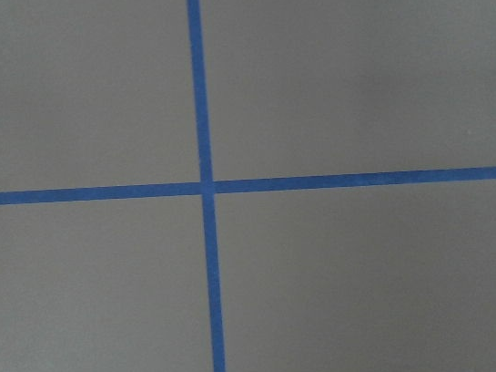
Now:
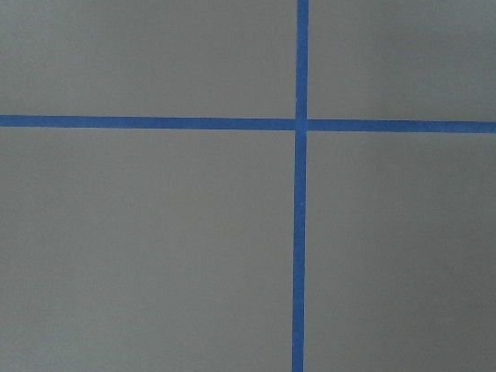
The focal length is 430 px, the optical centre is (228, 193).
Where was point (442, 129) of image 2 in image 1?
[355, 182]
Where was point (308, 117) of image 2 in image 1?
[215, 179]
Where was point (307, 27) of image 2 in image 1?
[204, 82]
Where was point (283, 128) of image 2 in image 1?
[190, 192]
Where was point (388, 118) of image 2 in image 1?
[297, 175]
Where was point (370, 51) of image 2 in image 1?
[274, 104]
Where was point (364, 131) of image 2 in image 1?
[272, 190]
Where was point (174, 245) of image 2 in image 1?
[82, 322]
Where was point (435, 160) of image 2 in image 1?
[349, 214]
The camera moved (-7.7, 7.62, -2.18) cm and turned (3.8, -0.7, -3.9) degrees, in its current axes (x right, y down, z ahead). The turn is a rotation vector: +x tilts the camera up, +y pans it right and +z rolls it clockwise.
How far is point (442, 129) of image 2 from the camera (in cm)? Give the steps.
In image 1: (355, 182)
Lens distortion: small
With the camera's turn undone = (355, 182) rotated by (-3.8, 0.7, 3.9) degrees = (360, 219)
Shift in y = 219 - 129 = 90 px
Pixels from centre = 219 - 193 = 26 px
Depth = (focal length * move down - pixels from centre * move ahead) / shift = (430 * 7.62 - 26 * (-2.18)) / 90 = (3276.6 - (-56.68)) / 90 = 3333.28 / 90 = 37.0 cm
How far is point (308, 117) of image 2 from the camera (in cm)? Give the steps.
In image 1: (215, 179)
Lens distortion: small
With the camera's turn undone = (215, 179) rotated by (-3.8, 0.7, 3.9) degrees = (220, 207)
Shift in y = 207 - 117 = 90 px
Pixels from centre = 207 - 193 = 14 px
Depth = (focal length * move down - pixels from centre * move ahead) / shift = (430 * 7.62 - 14 * (-2.18)) / 90 = (3276.6 - (-30.52)) / 90 = 3307.12 / 90 = 36.7 cm
